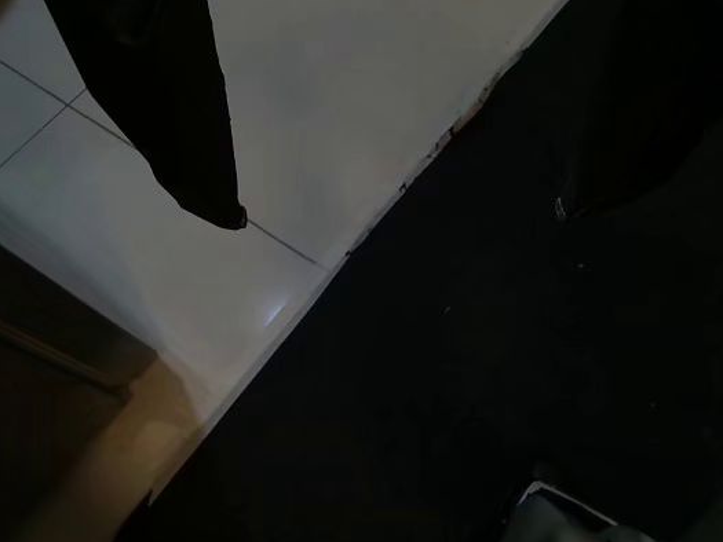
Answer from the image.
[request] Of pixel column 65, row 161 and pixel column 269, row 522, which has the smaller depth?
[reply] Pixel column 269, row 522.
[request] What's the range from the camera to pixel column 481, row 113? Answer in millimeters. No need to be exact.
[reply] 742mm.
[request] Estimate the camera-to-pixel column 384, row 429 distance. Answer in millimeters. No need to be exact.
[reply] 544mm.
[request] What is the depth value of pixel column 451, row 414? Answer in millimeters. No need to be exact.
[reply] 548mm.
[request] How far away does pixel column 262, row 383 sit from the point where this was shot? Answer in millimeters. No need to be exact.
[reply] 586mm.
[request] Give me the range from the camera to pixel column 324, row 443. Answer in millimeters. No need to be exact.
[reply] 544mm.
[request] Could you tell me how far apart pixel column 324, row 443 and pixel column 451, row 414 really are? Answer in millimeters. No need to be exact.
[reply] 131mm.
